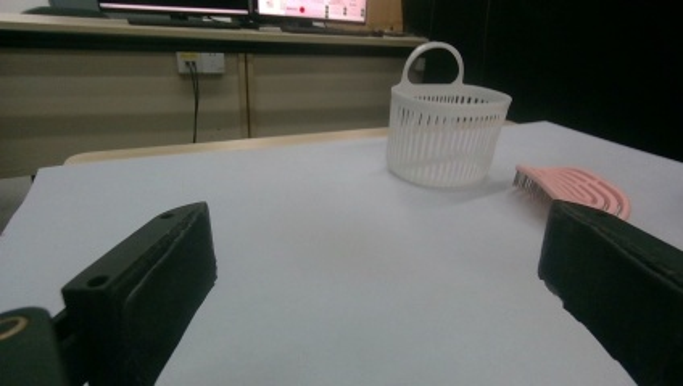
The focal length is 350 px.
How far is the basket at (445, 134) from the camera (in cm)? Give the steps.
True span ≈ 11.9 cm
Edges: (392, 101), (498, 135)
Apparent span = √((498 − 392)² + (135 − 101)²) = 111 px
Distance = focal length × true span / apparent span = 350 × 11.9 / 111 = 37.5 cm
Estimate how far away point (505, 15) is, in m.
1.177
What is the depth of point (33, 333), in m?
0.050
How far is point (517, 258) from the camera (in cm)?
28.0
